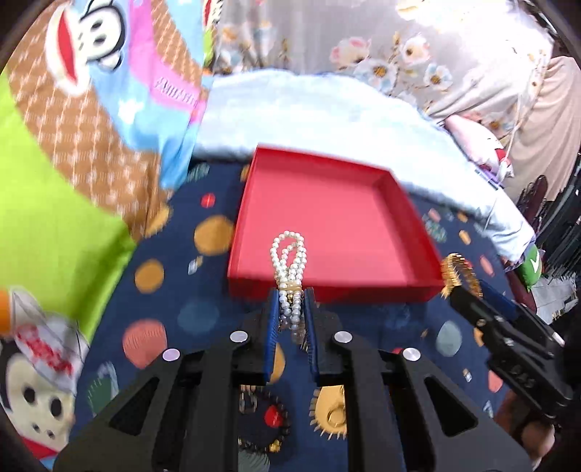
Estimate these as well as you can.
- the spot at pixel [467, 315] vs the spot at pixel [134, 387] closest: the spot at pixel [134, 387]
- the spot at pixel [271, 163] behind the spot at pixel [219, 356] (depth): 0.292 meters
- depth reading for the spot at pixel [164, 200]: 0.288 meters
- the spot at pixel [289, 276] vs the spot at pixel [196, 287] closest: the spot at pixel [289, 276]
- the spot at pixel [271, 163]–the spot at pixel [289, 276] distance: 0.268 meters
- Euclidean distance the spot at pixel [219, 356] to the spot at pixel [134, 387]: 0.030 meters
